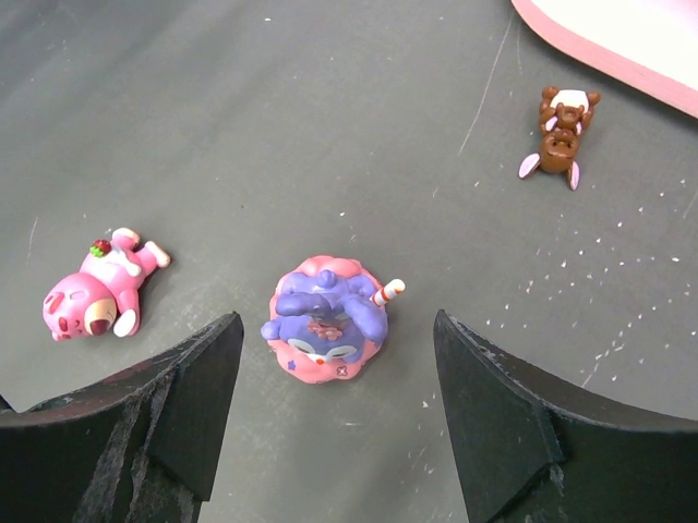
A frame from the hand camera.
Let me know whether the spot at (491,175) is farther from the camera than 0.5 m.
No

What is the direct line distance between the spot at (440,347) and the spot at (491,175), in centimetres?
Roughly 14.0 cm

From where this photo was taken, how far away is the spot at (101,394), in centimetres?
Roughly 7.9 cm

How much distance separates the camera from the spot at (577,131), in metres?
Roughly 0.226 m

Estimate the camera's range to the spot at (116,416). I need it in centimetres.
Roughly 6.7 cm

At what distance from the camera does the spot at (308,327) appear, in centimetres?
Roughly 16.4 cm

